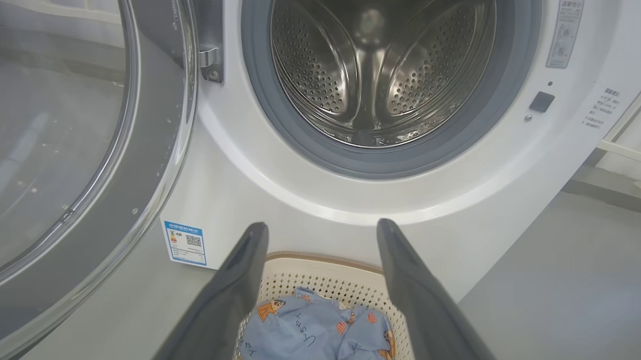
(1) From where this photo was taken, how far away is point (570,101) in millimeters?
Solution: ~309mm
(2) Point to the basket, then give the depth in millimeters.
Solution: (330,273), 489mm
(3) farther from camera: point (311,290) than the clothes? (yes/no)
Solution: Yes
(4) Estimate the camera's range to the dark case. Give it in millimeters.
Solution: No dark case in view
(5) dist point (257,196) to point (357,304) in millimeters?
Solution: ~272mm
